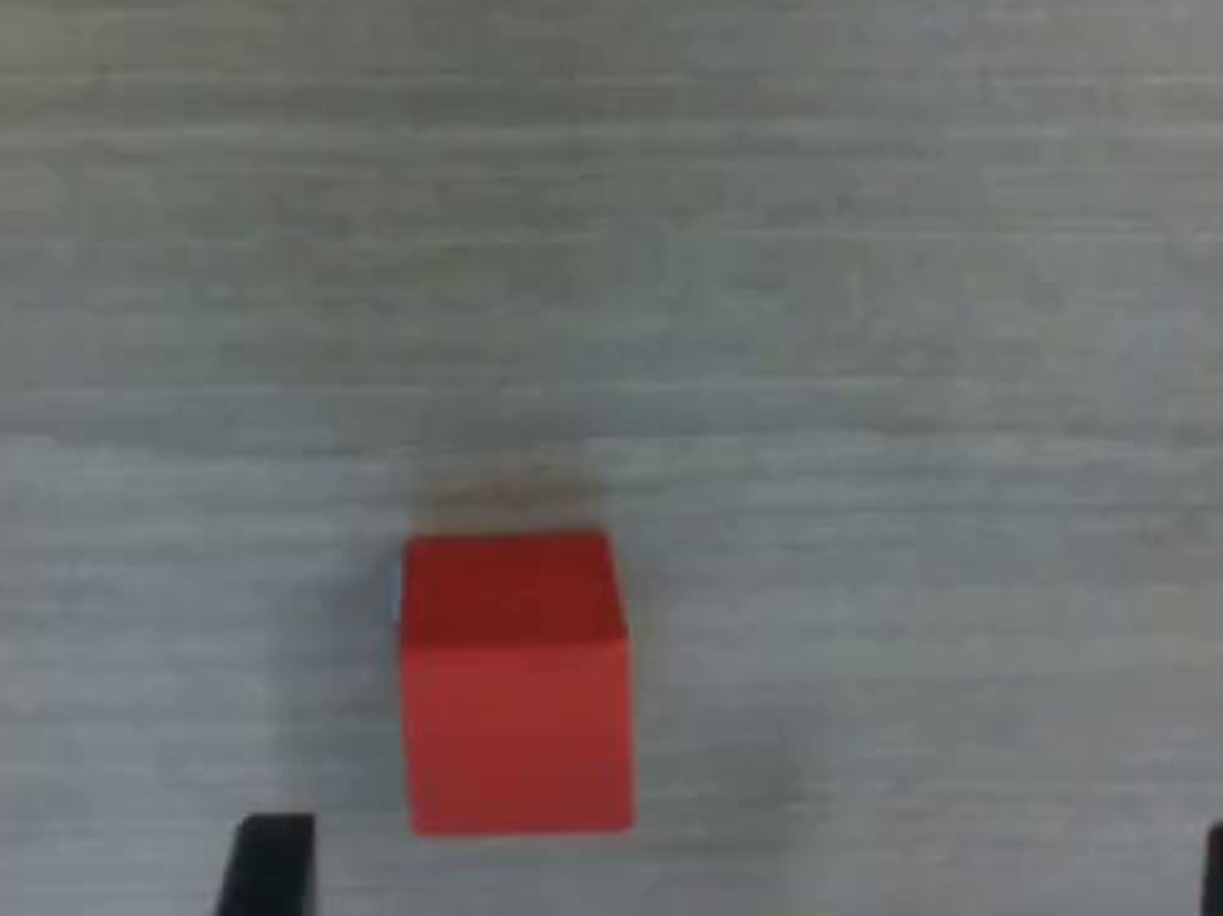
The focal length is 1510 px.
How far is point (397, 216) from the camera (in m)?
0.17
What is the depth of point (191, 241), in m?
0.17
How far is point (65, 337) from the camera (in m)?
0.18
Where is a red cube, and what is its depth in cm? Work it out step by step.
Pixel: (516, 630)
Edges: (512, 537), (519, 834)
Apparent size = √((519 − 512)² + (834 − 537)²) = 297 px
Physical size ≈ 3.4 cm
Distance from the camera = focal length × physical size ÷ apparent size = 1510 × 3.4 ÷ 297 = 17.3 cm
